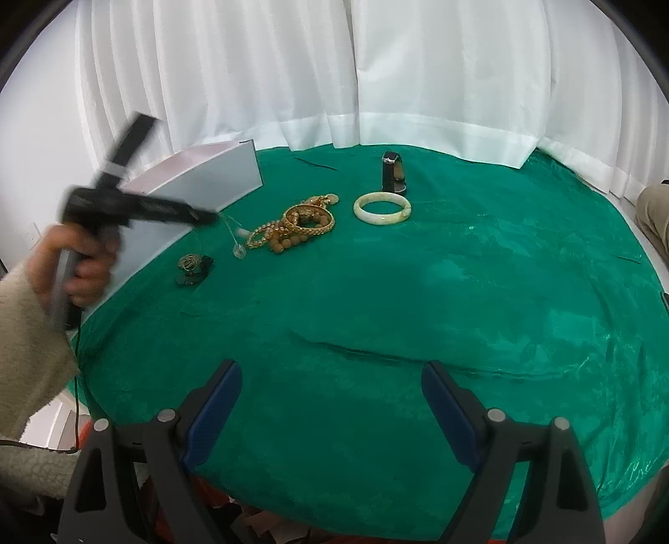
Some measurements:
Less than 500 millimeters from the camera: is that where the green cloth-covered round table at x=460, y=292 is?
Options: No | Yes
Yes
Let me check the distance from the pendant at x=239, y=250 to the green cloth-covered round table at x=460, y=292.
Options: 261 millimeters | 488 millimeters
261 millimeters
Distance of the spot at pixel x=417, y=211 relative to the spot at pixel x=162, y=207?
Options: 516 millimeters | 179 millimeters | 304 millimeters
304 millimeters
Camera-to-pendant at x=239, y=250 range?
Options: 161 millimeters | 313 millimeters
313 millimeters
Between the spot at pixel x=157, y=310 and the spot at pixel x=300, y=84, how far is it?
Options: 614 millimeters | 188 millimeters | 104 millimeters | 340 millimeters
614 millimeters
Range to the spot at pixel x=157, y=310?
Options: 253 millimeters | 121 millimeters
253 millimeters
